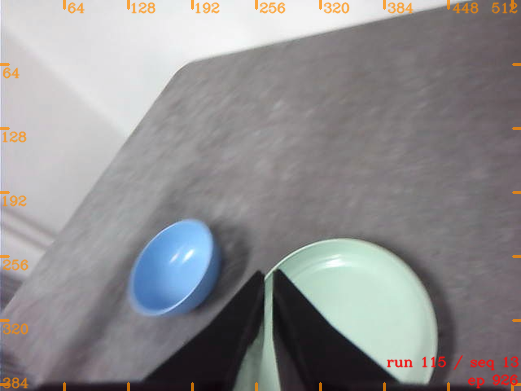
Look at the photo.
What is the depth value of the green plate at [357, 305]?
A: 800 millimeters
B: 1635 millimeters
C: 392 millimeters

C: 392 millimeters

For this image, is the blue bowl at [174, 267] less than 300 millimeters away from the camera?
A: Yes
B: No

B: No

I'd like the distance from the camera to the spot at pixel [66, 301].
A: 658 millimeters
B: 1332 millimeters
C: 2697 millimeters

A: 658 millimeters

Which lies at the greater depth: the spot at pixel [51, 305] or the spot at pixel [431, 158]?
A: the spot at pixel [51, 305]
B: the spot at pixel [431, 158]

A: the spot at pixel [51, 305]

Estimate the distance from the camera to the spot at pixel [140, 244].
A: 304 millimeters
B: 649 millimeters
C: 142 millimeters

B: 649 millimeters

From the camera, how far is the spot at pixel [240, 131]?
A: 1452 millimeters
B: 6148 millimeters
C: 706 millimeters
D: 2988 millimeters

C: 706 millimeters

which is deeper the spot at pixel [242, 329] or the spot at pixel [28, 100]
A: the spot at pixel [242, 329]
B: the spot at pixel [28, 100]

B: the spot at pixel [28, 100]

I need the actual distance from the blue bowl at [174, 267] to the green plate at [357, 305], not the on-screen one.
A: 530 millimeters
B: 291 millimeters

B: 291 millimeters

